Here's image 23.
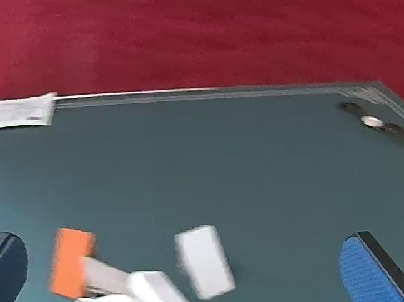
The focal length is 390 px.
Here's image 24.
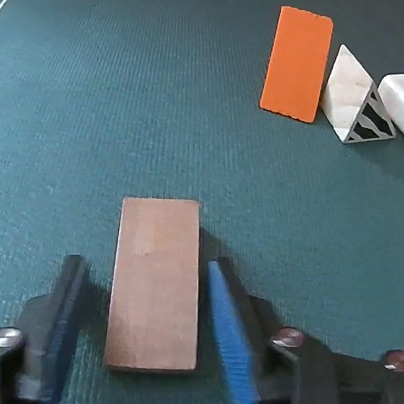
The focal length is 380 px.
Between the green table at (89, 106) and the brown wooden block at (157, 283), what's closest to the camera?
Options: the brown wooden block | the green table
the brown wooden block
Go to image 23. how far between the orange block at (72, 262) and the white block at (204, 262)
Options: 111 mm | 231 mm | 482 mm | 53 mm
111 mm
